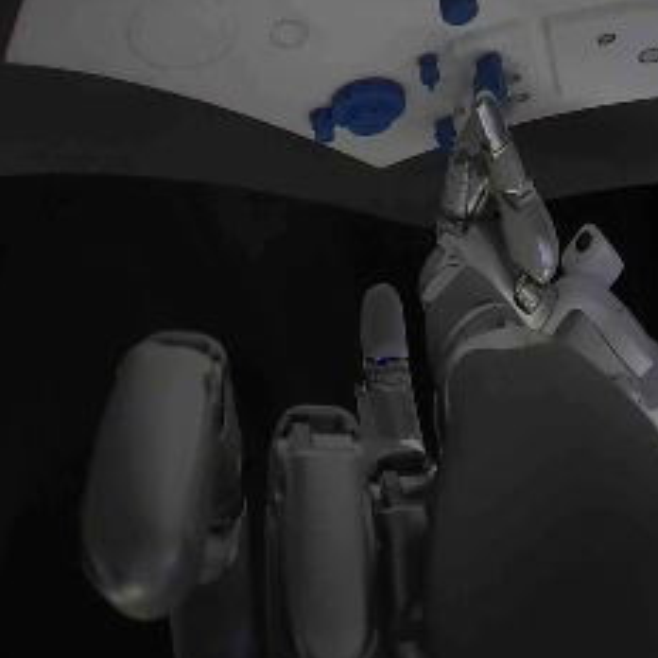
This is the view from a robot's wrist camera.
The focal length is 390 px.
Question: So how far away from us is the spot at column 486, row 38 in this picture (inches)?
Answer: Roughly 8.9in.

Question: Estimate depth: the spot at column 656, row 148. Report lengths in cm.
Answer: 39.0cm.

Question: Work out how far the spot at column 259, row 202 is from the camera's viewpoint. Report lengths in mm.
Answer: Estimated at 506mm.

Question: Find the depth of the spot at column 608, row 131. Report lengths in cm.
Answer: The camera is 36.3cm from the spot at column 608, row 131.

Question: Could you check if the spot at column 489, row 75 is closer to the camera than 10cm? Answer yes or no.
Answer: No

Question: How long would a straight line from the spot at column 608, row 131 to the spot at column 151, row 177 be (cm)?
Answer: I get 51.5cm.

